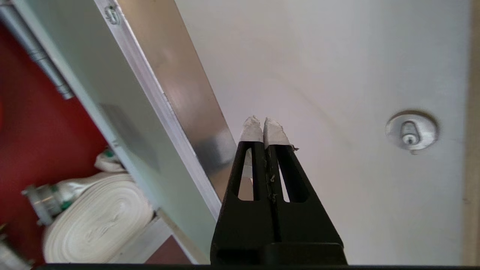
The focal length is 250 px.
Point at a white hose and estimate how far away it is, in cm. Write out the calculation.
Position in the image: (87, 234)
Opposite edges: (73, 203), (119, 249)
Apparent size = √((119 - 73)² + (249 - 203)²) = 65 px
True size ≈ 17.6 cm
Depth = focal length × true size / apparent size = 250 × 17.6 / 65 = 67.7 cm
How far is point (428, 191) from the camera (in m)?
0.34
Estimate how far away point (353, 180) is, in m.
0.40
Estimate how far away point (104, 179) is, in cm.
65.2
